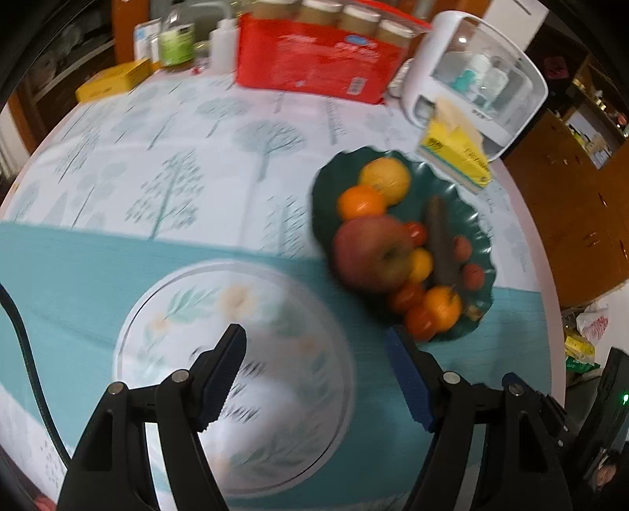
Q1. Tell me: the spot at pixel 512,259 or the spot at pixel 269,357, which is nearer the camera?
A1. the spot at pixel 269,357

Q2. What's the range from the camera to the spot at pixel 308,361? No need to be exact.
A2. 18 cm

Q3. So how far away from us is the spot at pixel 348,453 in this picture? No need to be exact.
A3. 16 cm

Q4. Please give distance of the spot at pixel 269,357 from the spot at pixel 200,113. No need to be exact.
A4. 35 cm

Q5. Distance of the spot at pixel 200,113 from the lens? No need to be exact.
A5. 29 cm

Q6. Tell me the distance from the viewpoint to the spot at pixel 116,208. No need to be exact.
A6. 20 cm

